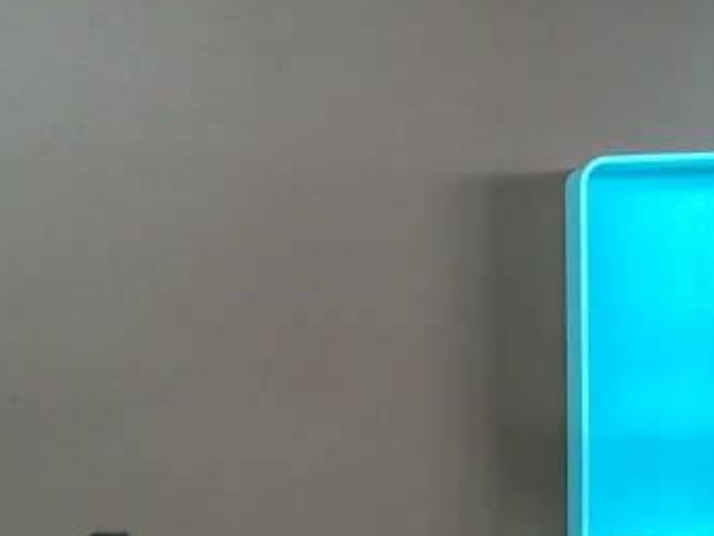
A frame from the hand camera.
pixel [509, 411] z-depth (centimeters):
55.1
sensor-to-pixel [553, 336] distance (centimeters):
54.2
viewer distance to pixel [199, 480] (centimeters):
57.5
